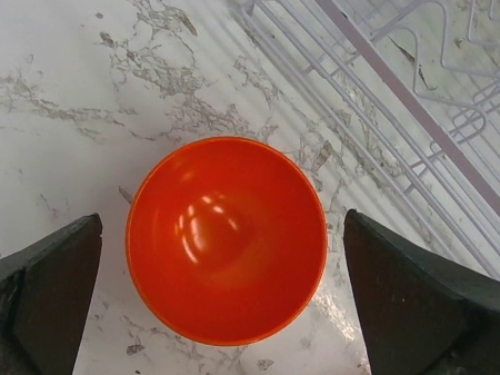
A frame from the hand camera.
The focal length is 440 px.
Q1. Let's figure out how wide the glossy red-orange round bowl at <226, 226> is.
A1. about 11.2 cm

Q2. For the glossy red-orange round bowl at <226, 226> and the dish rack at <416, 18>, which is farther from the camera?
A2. the dish rack

